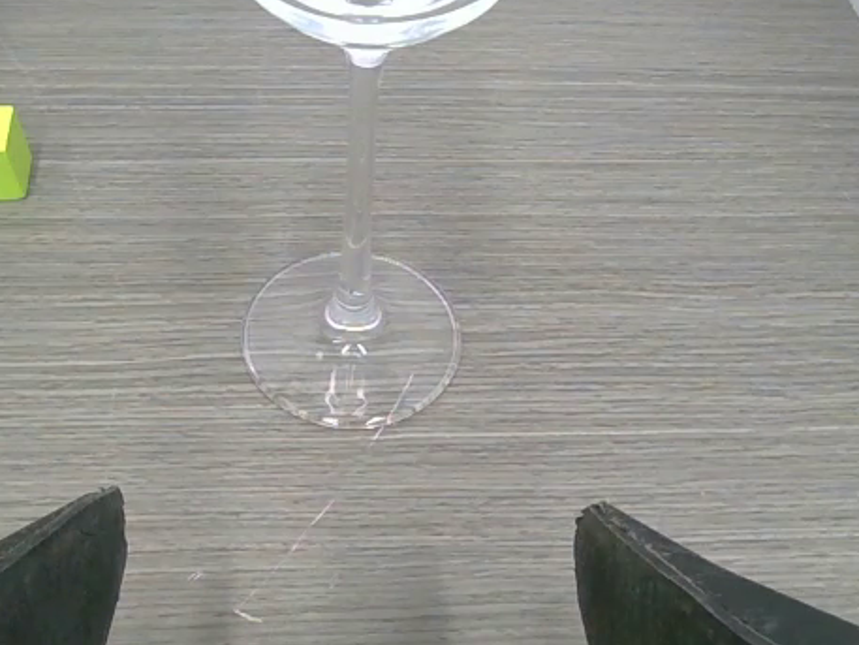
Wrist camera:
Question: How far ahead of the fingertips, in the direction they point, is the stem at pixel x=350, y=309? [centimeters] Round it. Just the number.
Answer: 12

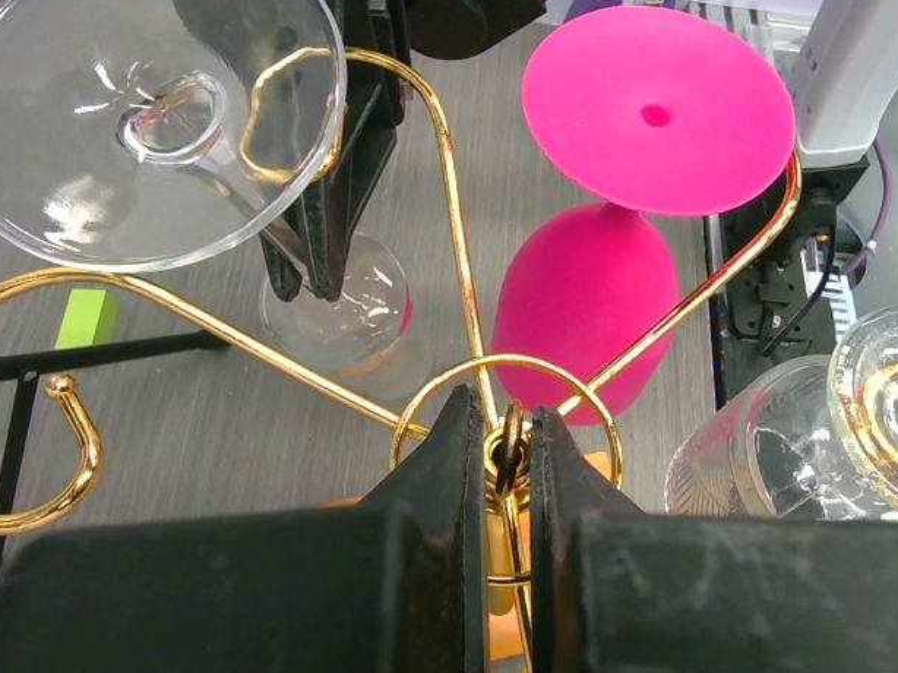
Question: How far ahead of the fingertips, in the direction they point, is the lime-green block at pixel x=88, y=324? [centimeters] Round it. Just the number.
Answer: 22

